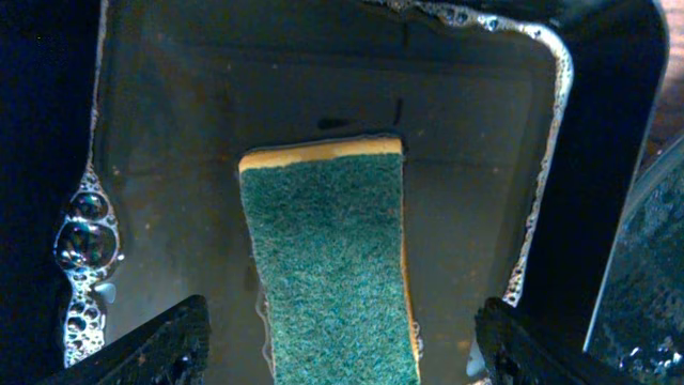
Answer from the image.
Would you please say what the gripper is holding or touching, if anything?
The gripper does not appear to be holding anything.
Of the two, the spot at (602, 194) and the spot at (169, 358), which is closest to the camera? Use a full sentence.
Of the spot at (602, 194) and the spot at (169, 358), the camera is closer to the spot at (169, 358).
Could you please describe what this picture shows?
A sponge with a green scouring face and a yellow-orange body lies in a dark container of soapy water, with two black gripper fingers at the bottom of the view.
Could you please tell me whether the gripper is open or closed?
It is open.
